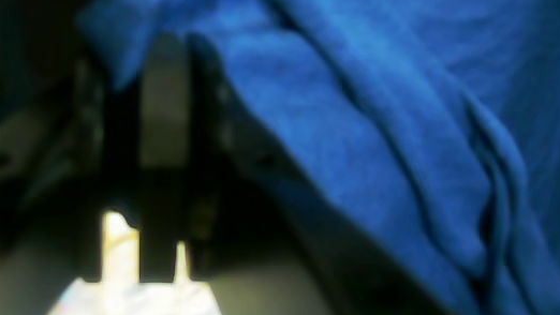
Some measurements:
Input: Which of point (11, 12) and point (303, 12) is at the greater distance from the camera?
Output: Point (303, 12)
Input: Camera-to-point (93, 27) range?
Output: 4.1 inches
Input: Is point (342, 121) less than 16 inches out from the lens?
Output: Yes
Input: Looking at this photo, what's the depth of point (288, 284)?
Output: 3.0 inches
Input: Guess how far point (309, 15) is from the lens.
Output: 6.8 inches
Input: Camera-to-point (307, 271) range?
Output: 2.8 inches
